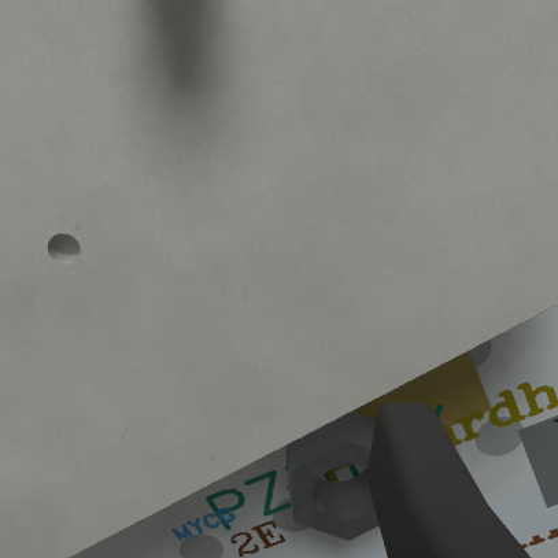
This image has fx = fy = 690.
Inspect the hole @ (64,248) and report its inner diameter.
0.7 cm
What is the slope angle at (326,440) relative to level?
90 degrees
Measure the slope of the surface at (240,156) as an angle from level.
0 degrees
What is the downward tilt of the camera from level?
66 degrees
